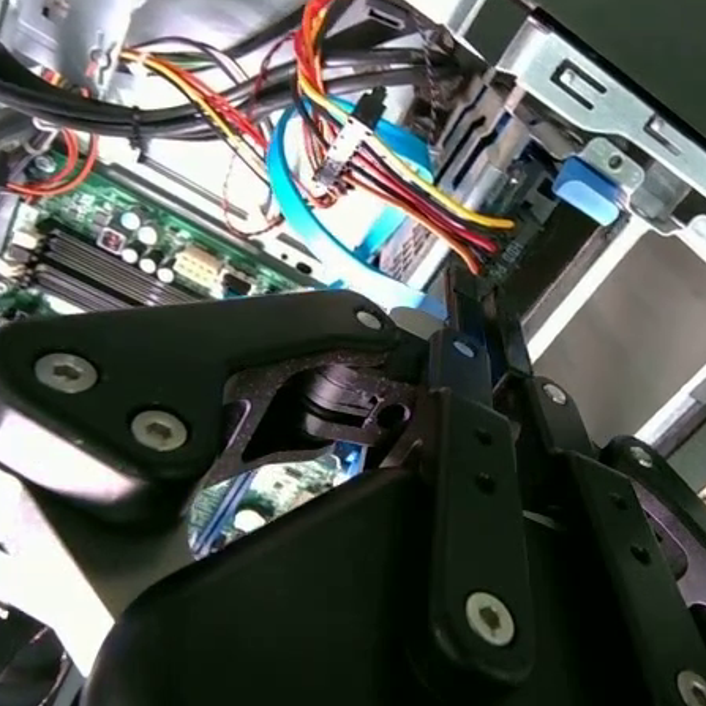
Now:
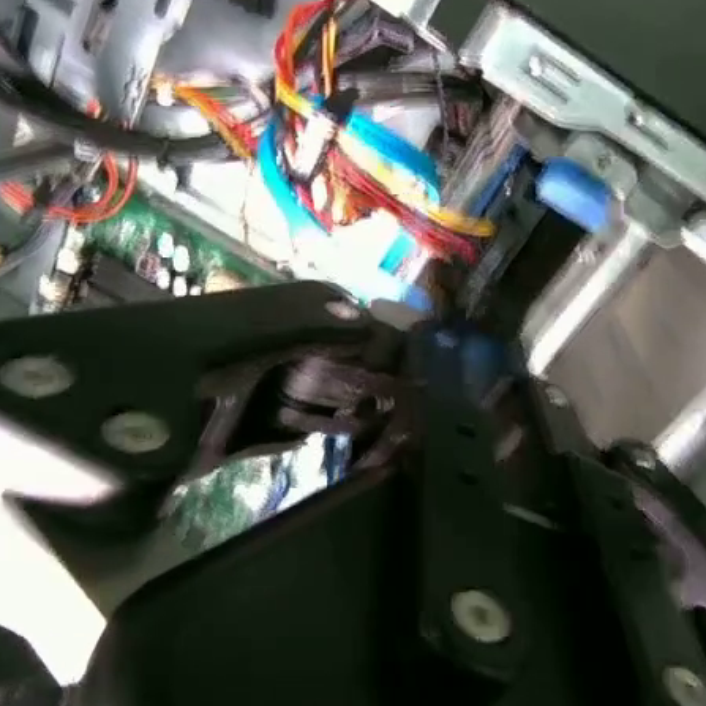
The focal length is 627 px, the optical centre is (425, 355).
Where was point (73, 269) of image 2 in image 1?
[30, 244]
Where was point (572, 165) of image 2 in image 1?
[586, 163]
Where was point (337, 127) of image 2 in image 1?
[370, 132]
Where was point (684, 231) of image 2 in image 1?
[677, 221]
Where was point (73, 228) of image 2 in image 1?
[26, 202]
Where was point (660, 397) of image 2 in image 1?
[635, 363]
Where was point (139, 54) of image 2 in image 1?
[108, 21]
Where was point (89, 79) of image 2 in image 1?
[49, 47]
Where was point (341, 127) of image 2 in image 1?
[374, 132]
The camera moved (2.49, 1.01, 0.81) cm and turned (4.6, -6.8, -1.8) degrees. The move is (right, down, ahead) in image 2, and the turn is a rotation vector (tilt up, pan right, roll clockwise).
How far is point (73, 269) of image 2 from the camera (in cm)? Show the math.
In image 1: (30, 244)
Lens distortion: small
With the camera's turn undone = (30, 244) rotated by (-4.6, 6.8, 1.8) degrees = (133, 290)
Parallax in x = 133 - 73 = 60 px
Pixels from centre = 133 - 425 = -292 px
Depth = (focal length · move right - pixels from centre · move ahead) / parallax = (627 · 2.49 - (-292) · 0.81) / 60 = (1561.23 - (-236.52)) / 60 = 1797.75 / 60 = 30.0 cm
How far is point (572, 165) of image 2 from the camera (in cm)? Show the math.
In image 1: (586, 163)
Lens distortion: small
With the camera's turn undone = (586, 163) rotated by (-4.6, 6.8, 1.8) degrees = (669, 217)
Parallax in x = 669 - 572 = 97 px
Pixels from centre = 669 - 425 = 244 px
Depth = (focal length · move right - pixels from centre · move ahead) / parallax = (627 · 2.49 - 244 · 0.81) / 97 = (1561.23 - 197.64) / 97 = 1363.59 / 97 = 14.1 cm
